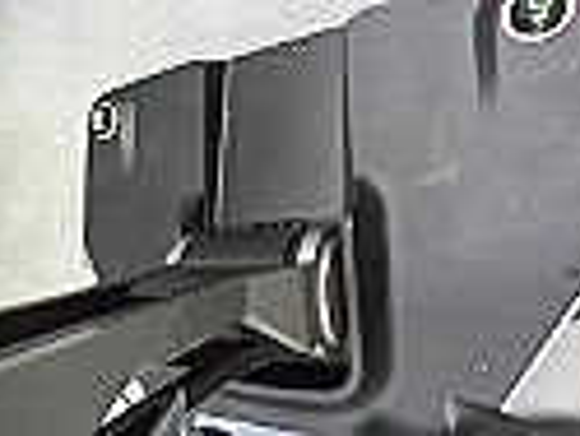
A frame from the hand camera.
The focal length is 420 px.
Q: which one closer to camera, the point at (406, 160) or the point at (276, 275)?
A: The point at (276, 275).
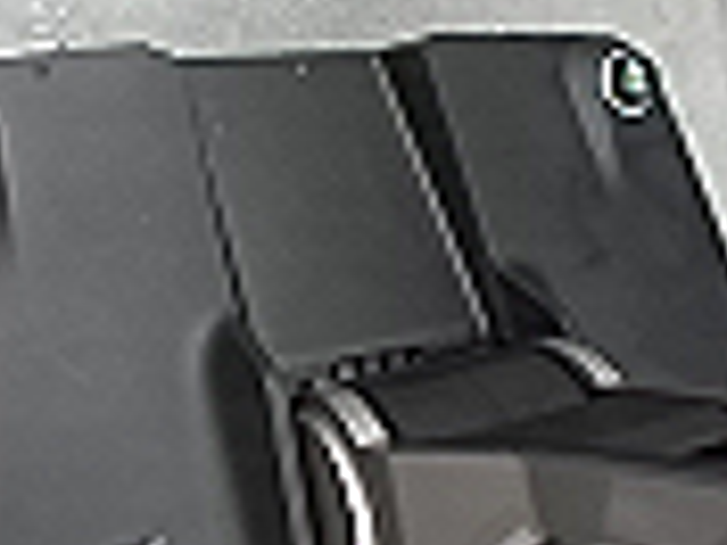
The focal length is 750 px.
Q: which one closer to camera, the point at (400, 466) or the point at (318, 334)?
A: The point at (400, 466).
